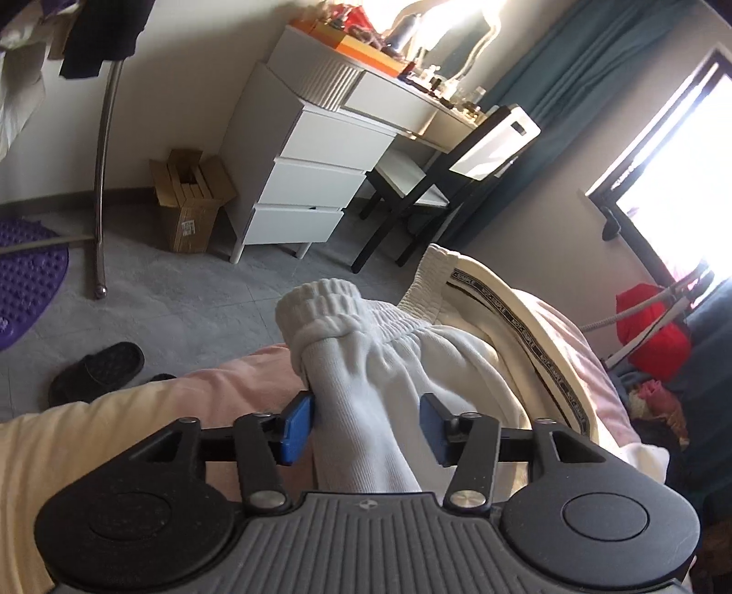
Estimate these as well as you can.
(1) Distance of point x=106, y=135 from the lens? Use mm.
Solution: Approximately 561mm
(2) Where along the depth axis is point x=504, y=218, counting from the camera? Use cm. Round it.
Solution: Approximately 170cm
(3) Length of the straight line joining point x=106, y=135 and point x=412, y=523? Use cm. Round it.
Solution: Approximately 97cm
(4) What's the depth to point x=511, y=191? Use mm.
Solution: Approximately 1585mm
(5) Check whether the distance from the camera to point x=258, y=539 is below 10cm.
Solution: Yep
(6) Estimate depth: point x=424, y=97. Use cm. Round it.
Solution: Approximately 86cm
